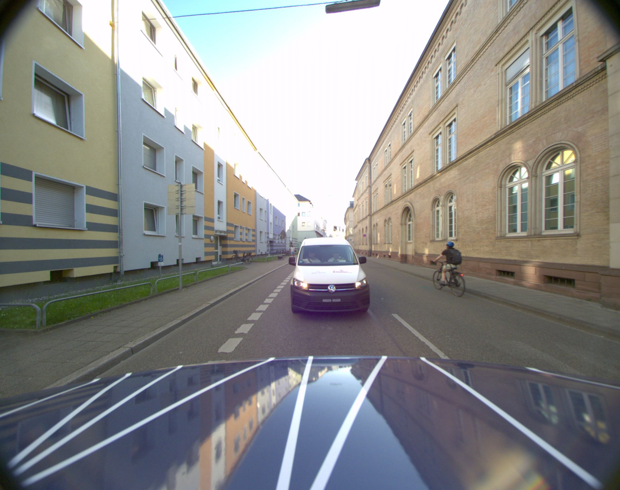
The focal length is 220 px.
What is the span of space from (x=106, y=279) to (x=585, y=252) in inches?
574

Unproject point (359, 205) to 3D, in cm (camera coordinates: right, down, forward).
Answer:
(864, -749, 3916)

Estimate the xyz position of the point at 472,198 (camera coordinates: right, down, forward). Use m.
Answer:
(7.56, -2.30, 10.22)

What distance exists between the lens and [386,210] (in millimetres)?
23919

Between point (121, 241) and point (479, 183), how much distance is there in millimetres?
14821

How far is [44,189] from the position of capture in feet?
19.3

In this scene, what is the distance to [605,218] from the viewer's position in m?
5.44

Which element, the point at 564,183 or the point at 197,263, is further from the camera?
the point at 197,263

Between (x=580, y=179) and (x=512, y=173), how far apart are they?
100 inches

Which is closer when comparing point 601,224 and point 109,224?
point 601,224

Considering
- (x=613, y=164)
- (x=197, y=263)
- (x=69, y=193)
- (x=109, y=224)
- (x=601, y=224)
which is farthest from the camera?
(x=197, y=263)

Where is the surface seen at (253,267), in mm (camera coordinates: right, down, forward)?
(-4128, 1446, 15516)

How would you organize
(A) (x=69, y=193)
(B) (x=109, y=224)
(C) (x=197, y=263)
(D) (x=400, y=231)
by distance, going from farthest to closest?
(D) (x=400, y=231), (C) (x=197, y=263), (B) (x=109, y=224), (A) (x=69, y=193)

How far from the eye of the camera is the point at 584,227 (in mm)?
5846

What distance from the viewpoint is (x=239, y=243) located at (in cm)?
1939

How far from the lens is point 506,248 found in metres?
8.34

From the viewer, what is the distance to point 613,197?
497 centimetres

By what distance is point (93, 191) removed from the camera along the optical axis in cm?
696

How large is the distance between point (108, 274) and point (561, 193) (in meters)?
14.8

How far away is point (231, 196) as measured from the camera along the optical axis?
1756cm

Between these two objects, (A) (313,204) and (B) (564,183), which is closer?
(B) (564,183)

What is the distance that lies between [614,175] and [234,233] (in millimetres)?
18882

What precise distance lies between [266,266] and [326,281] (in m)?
12.8
